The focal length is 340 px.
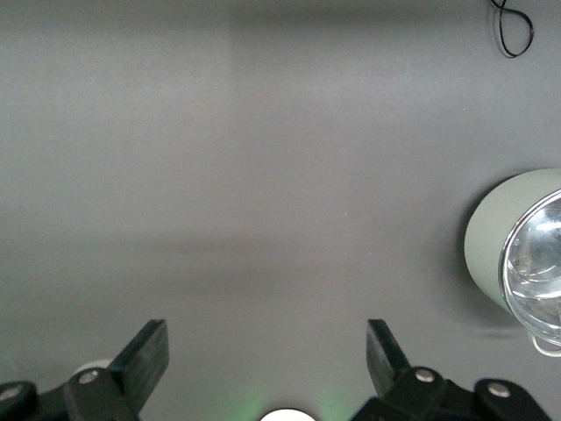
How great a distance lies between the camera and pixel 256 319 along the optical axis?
666 mm

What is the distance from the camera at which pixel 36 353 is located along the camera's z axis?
0.72 m

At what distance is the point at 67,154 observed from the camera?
24.31 inches

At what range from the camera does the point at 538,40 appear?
0.53m

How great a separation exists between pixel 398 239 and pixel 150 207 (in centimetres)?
45.9

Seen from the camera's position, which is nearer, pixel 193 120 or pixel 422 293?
pixel 193 120

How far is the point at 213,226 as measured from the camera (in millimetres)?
629

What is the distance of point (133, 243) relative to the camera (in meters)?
0.65

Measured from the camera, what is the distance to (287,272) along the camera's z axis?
64.0cm

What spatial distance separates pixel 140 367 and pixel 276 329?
571 mm

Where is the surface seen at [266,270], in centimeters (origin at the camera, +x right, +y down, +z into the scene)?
(-3.2, 11.1, 64.2)

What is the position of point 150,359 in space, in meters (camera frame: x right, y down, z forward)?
(-0.053, 0.058, 0.134)

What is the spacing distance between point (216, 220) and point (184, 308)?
0.638 feet

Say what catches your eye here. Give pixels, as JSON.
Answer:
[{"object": "glass lid", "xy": [509, 246]}, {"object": "black cable", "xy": [513, 26]}]

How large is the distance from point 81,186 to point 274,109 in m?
0.39

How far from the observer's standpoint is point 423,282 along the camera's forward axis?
0.63 meters

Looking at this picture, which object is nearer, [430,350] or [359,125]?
[359,125]

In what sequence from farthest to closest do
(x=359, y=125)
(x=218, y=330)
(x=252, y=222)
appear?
(x=218, y=330) > (x=252, y=222) > (x=359, y=125)
